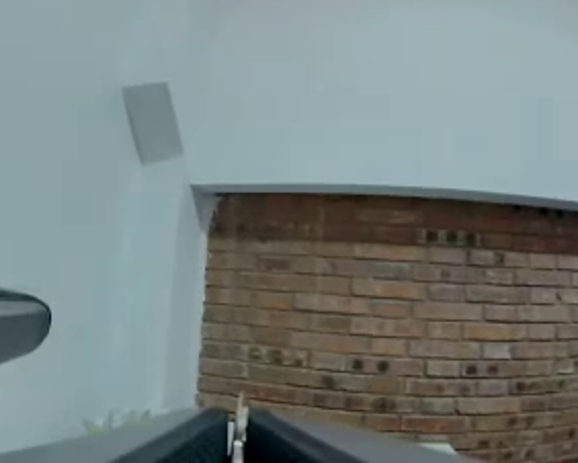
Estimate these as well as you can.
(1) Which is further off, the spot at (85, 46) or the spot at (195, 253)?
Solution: the spot at (195, 253)
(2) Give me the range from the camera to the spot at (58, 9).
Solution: 49.8 centimeters
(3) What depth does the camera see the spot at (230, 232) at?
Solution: 103.1 centimeters
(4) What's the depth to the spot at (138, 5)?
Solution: 81.1 centimeters
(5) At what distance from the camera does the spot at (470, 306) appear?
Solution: 93.3 centimeters
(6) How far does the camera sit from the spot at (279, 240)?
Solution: 101.4 centimeters
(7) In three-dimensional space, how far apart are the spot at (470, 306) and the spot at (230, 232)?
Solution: 82.0 centimeters
